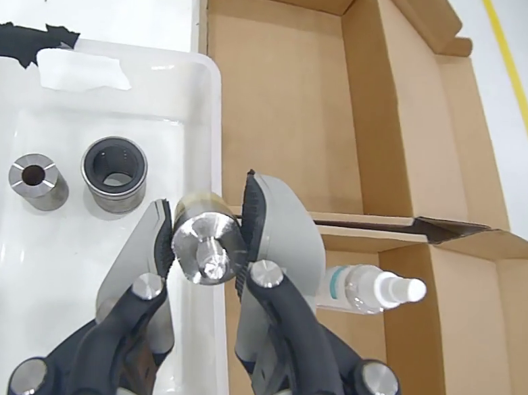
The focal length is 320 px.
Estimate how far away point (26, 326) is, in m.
0.279
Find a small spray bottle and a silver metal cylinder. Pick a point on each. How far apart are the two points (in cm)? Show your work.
Small spray bottle: pixel (372, 290), depth ≈ 23.6 cm
Silver metal cylinder: pixel (202, 252), depth ≈ 11.0 cm
Difference in the image plane ≈ 12.9 cm
Depth difference = 23.6 - 11.0 = 12.6 cm
Distance = √(difference in the image plane² + depth difference²) = √(12.9² + 12.6²) = 18.0 cm
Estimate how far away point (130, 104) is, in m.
0.330
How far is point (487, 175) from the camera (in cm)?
46.4
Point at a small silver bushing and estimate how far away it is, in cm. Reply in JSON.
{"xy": [37, 184], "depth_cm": 27.7}
